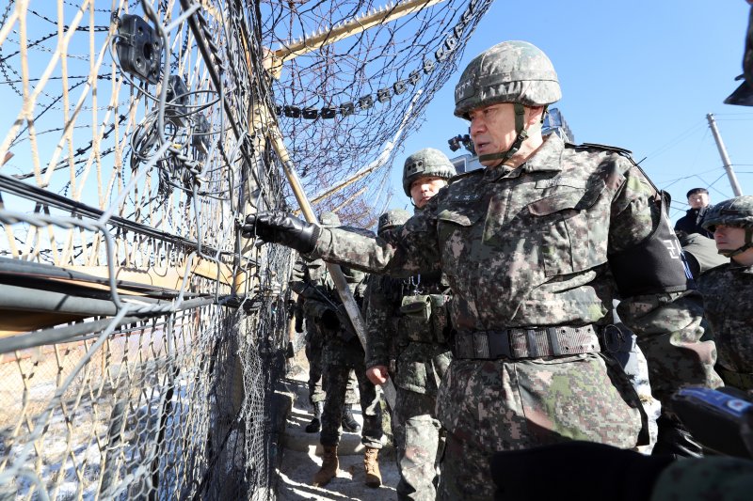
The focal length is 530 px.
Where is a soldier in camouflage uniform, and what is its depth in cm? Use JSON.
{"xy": [339, 372], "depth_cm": 305.9}
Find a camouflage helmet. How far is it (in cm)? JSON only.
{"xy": [507, 78], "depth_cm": 141.2}
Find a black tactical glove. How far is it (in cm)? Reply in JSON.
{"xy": [281, 229], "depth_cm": 140.3}
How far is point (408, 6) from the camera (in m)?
2.752
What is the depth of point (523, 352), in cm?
126.5
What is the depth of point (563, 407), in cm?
119.5
